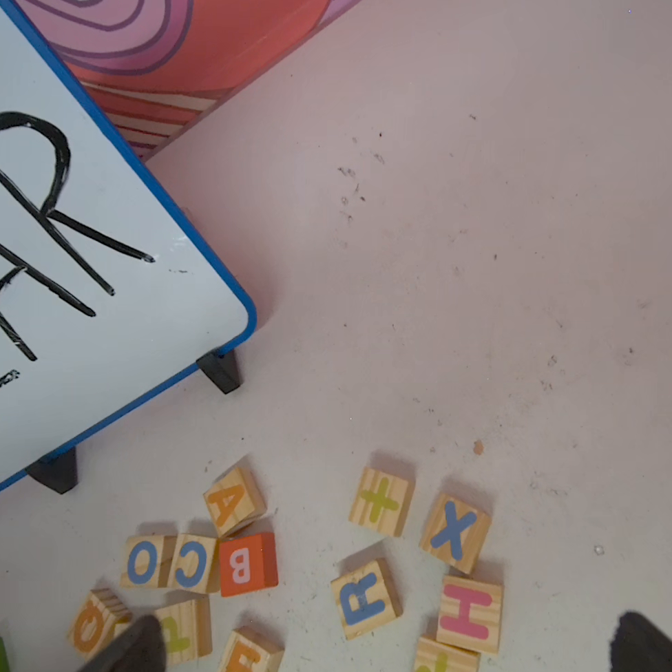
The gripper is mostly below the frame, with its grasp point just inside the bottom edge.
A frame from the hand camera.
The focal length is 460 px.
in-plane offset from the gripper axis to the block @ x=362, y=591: Left 2.0 cm, down 12.4 cm
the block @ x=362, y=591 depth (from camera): 25.4 cm
